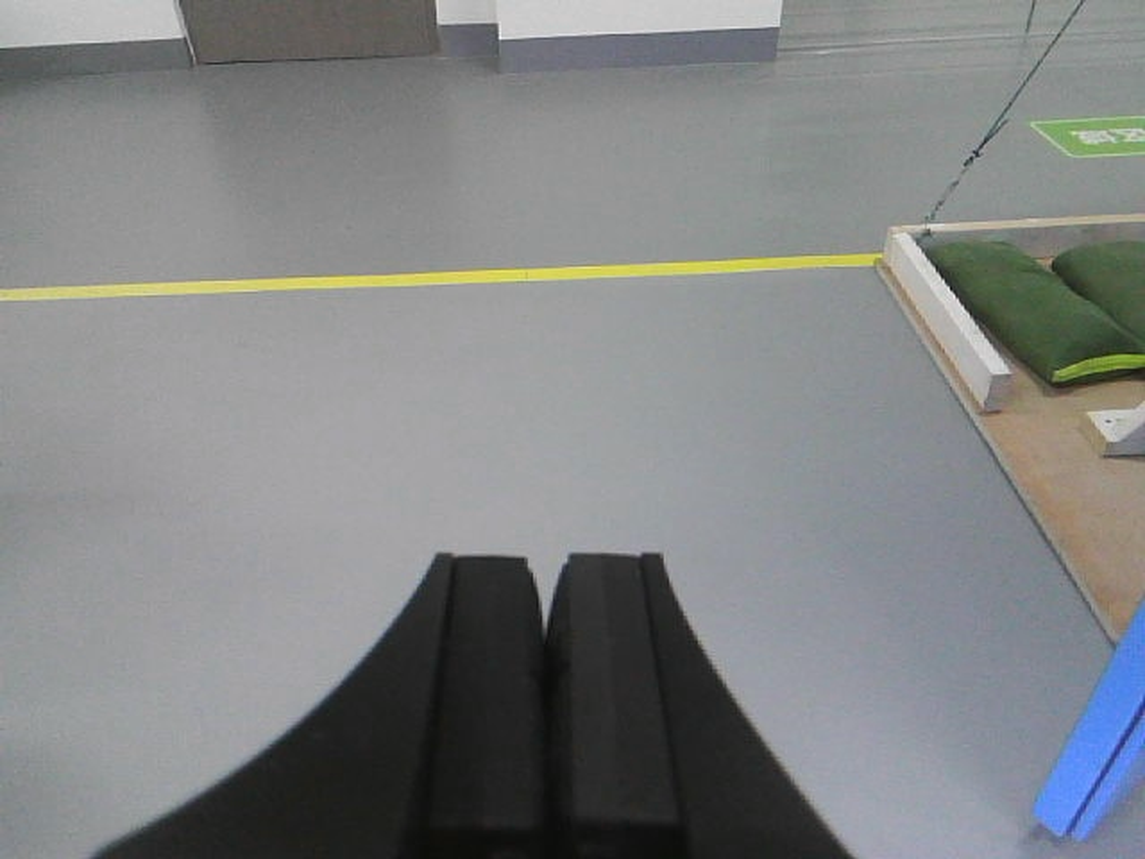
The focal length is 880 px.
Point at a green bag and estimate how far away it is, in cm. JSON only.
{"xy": [1060, 331], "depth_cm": 151.1}
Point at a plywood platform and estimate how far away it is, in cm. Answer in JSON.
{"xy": [1083, 496], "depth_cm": 131.3}
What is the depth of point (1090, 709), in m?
0.825
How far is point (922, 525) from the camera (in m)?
1.308
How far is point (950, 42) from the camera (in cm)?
311.4
